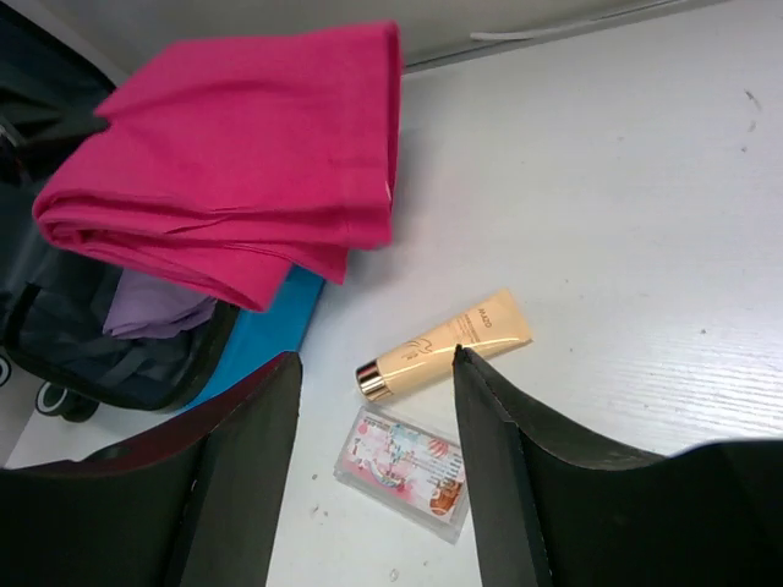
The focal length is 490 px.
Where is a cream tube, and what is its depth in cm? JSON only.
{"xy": [493, 329], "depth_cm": 38.5}
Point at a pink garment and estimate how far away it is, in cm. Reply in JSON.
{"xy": [242, 164], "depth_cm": 41.7}
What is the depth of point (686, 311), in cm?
33.5
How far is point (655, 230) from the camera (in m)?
0.37
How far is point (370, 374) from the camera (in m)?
0.40
